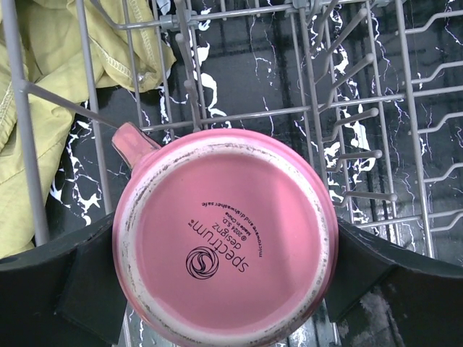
the handle left or right of hand: left
the pink cup from gripper fingertips (cm): 4.5
the handle depth estimate (cm): 14.2
